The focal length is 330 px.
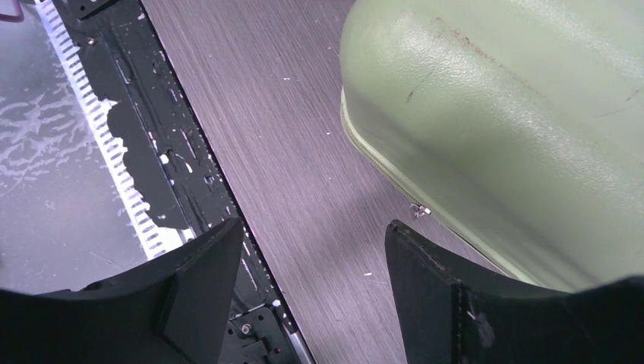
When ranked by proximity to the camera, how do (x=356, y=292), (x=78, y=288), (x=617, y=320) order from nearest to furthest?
1. (x=617, y=320)
2. (x=356, y=292)
3. (x=78, y=288)

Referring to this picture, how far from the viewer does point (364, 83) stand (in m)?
0.13

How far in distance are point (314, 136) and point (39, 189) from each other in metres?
0.36

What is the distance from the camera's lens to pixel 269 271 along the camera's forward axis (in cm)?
37.2

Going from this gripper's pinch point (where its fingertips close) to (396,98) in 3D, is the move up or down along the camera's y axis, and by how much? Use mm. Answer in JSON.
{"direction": "up", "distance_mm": 51}

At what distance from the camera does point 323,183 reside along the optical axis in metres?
0.36

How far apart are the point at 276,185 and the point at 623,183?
0.997 feet

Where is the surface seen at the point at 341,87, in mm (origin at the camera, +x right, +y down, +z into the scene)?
(26, -108, 360)

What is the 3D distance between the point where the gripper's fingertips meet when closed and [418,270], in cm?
6.0

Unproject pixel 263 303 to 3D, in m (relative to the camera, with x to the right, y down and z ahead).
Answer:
(-0.062, 0.133, 0.371)

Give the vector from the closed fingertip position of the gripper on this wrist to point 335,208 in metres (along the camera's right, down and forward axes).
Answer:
(0.022, 0.006, 0.210)

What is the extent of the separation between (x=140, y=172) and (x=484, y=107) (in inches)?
15.42

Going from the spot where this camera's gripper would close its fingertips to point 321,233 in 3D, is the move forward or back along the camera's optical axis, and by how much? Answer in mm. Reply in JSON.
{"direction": "forward", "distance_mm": 212}

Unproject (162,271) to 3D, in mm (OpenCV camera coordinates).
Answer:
(-41, 22, 85)

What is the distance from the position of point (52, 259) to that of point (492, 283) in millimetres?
510

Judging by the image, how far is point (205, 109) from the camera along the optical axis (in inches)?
15.11

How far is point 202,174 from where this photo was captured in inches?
15.08

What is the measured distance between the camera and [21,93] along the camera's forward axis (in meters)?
0.42

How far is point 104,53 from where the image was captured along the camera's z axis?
40.3cm

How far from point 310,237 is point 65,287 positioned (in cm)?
32.0

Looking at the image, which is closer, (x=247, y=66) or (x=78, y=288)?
(x=247, y=66)

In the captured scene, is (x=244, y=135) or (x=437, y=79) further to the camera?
(x=244, y=135)

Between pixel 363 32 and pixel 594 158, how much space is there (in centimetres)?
8.9

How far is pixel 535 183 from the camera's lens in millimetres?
113

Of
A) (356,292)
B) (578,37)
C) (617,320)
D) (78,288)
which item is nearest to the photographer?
(617,320)

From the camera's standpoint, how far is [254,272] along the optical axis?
1.222 feet

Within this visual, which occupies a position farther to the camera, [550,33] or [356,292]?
[356,292]
